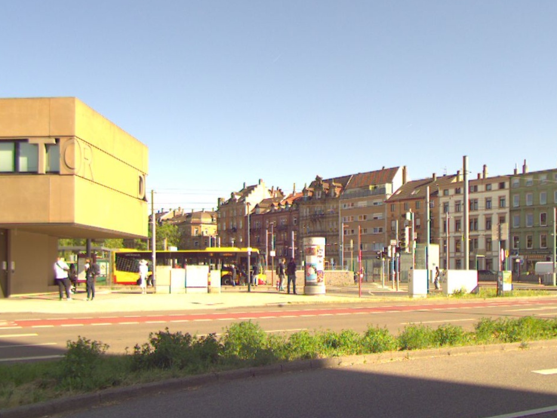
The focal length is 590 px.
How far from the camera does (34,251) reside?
2701 cm

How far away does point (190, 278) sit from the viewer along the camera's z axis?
30913mm

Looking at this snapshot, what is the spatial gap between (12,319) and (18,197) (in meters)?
9.75

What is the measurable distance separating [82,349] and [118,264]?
132ft

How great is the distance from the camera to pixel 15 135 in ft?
76.9

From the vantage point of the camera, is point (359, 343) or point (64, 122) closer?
point (359, 343)

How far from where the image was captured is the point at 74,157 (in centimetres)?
2326

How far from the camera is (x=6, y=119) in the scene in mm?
23272

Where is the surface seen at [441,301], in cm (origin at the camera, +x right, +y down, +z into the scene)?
(616, 336, 2176)

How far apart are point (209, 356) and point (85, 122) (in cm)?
1828

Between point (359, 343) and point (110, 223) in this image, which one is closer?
point (359, 343)

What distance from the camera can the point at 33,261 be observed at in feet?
88.3

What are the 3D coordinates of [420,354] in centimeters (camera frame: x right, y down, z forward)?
(218, 215, 880)

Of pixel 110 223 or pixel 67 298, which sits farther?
pixel 110 223

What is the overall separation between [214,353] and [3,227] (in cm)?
1930

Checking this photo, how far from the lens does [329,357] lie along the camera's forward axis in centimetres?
816

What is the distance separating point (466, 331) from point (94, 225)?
18.0 m

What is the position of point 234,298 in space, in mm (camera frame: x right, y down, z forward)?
(-1764, 3494, 23461)

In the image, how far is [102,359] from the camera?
8.12m

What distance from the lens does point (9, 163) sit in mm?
23326

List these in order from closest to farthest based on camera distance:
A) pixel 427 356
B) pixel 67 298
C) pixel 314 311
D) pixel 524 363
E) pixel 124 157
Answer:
pixel 524 363
pixel 427 356
pixel 314 311
pixel 67 298
pixel 124 157

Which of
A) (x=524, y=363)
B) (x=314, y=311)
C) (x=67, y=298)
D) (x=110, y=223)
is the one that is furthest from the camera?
(x=110, y=223)

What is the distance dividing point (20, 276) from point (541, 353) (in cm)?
2260
